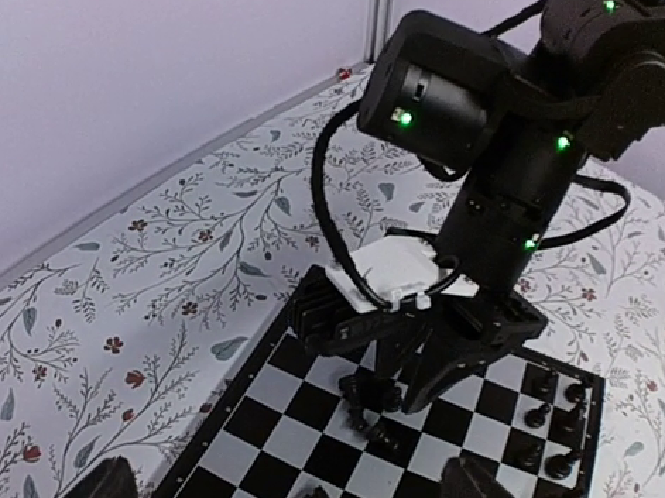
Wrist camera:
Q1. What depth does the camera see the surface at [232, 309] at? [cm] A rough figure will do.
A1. Approximately 41 centimetres.

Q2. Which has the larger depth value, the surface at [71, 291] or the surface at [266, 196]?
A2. The surface at [266, 196].

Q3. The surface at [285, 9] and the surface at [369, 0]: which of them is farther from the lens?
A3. The surface at [369, 0].

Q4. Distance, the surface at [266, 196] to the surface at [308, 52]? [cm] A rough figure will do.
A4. Approximately 29 centimetres.

